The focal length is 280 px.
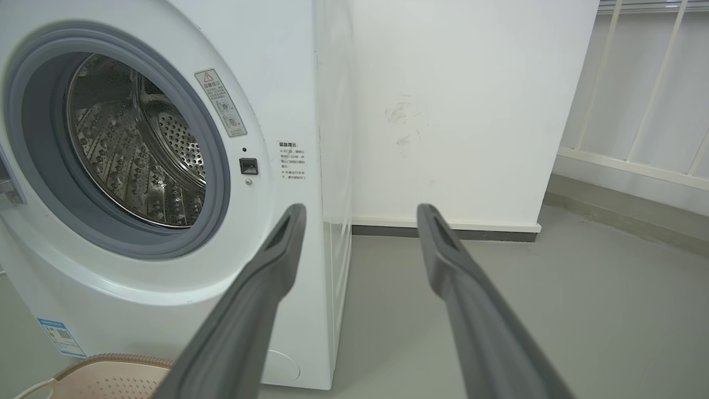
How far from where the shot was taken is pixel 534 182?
0.939 meters

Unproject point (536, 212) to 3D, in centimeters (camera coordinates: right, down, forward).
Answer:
(63.8, 4.4, 98.1)

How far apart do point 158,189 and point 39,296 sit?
0.318 meters

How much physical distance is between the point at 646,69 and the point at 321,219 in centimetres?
150.5

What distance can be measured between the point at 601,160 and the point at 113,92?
1.815m

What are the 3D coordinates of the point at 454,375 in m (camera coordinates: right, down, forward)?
(0.210, 0.372, 0.592)

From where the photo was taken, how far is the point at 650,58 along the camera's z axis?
41.28 inches

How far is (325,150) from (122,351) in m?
0.599

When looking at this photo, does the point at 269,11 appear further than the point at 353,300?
No

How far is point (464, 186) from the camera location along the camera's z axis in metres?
0.974

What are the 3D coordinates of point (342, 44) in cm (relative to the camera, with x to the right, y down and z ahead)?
(-2.2, -27.6, 49.7)

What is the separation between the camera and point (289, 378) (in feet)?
1.808

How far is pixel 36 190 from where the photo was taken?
0.426 m

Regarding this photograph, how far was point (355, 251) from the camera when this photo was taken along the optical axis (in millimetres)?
1010

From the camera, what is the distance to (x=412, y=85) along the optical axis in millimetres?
858

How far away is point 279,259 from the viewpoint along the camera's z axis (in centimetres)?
8.6

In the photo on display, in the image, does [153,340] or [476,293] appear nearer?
[476,293]

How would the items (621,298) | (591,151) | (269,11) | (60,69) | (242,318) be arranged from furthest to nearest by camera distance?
(591,151) → (621,298) → (60,69) → (269,11) → (242,318)

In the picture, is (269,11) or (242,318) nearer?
(242,318)

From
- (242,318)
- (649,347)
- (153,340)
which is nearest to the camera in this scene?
(242,318)

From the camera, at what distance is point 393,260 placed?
37.90 inches

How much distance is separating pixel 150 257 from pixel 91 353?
1.109 ft

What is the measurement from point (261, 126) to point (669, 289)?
3.994 feet
